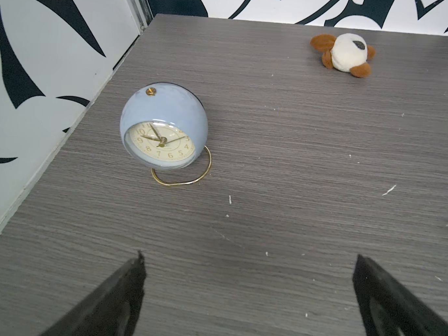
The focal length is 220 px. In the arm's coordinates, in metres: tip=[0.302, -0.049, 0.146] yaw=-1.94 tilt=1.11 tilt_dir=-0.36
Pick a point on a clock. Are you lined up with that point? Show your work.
Clock: pixel (163, 129)
Where the gripper would land, going straight down: (247, 300)
Gap right in the picture: about -0.079 m
Gap up in the picture: about 0.124 m
Picture right, in the arm's axes = (cos(yaw), sin(yaw)) = (cos(-1.94), sin(-1.94)) = (-0.361, -0.933)
Picture up, in the arm's axes = (-sin(yaw), cos(yaw)) = (0.933, -0.361)
Move = gap right * picture right + gap up * picture up = -0.079 * (-0.361, -0.933) + 0.124 * (0.933, -0.361) = (0.144, 0.029) m
New position = tip + move = (0.302, -0.049) + (0.144, 0.029) = (0.446, -0.020) m
Distance to move = sqrt(0.144^2 + 0.029^2) = 0.147 m
Lined up (within 0.02 m)? 0.147 >= 0.02, so no
